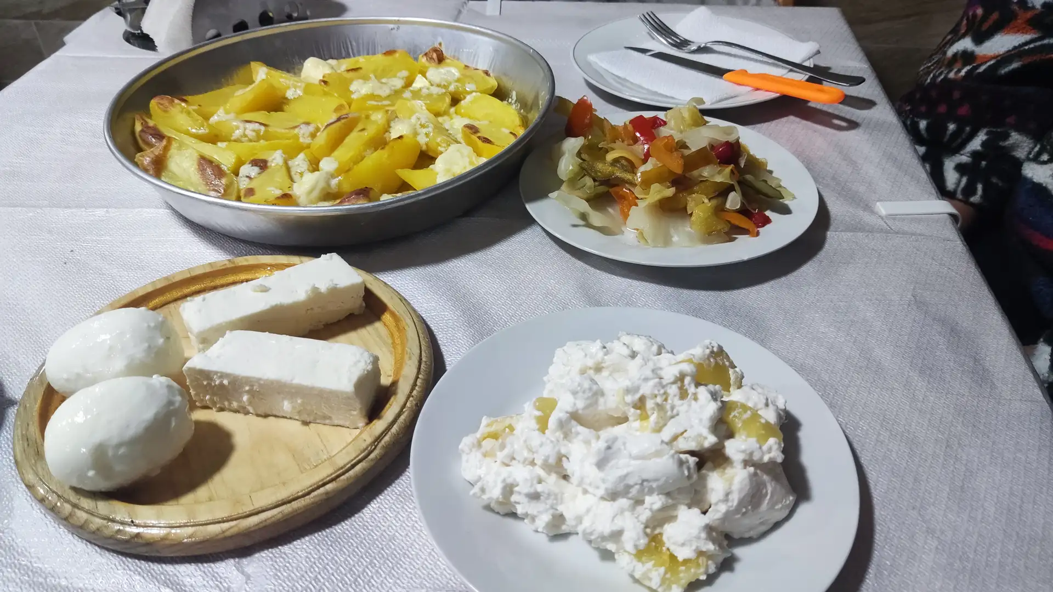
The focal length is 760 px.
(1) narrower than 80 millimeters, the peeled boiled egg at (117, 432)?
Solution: Yes
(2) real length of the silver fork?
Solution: Roughly 199 millimeters
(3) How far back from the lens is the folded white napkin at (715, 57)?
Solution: Roughly 628 millimeters
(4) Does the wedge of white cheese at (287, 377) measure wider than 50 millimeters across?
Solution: No
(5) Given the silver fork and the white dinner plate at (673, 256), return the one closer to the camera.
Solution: The white dinner plate
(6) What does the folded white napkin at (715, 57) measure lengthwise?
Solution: Roughly 180 millimeters
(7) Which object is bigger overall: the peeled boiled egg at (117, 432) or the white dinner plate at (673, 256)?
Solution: The white dinner plate
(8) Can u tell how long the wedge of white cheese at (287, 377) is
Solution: Roughly 90 millimeters
